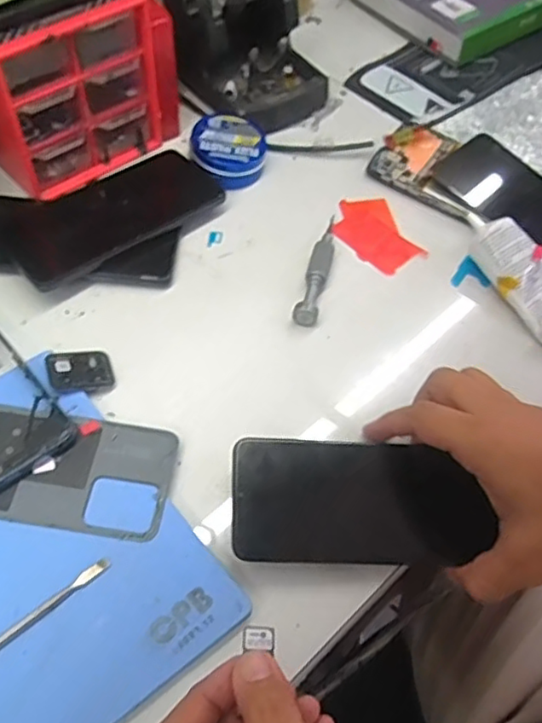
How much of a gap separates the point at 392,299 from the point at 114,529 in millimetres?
262

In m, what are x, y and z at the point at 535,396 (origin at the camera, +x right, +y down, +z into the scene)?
(0.181, 0.025, 0.432)

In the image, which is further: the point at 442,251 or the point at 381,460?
the point at 442,251

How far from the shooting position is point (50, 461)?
370 mm

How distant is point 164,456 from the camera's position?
0.380 m

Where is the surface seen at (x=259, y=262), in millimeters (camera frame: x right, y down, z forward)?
(-9, -75, 493)

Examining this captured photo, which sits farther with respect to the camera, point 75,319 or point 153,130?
point 153,130

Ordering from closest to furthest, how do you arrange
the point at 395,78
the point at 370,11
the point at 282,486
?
the point at 282,486
the point at 395,78
the point at 370,11

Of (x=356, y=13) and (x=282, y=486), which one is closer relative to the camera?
(x=282, y=486)

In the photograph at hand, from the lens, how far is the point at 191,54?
1.848ft

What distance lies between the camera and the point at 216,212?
0.511 m

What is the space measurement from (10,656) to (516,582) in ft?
0.872

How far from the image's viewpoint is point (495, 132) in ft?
1.842

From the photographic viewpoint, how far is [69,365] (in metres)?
0.413

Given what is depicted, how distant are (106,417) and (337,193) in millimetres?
276

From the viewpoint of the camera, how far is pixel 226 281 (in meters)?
0.476

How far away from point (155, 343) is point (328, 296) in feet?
0.431

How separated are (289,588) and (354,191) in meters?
0.339

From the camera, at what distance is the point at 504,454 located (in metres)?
0.317

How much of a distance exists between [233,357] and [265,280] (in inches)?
3.22

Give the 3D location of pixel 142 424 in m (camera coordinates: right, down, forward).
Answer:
(-0.082, 0.041, 0.393)

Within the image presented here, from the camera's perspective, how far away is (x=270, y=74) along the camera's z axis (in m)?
0.597

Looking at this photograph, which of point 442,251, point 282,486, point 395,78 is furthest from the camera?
point 395,78
